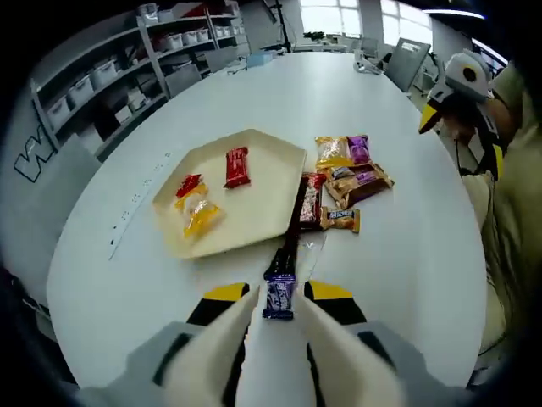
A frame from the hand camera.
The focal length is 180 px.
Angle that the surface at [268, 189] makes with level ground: 1°
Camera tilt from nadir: 38°
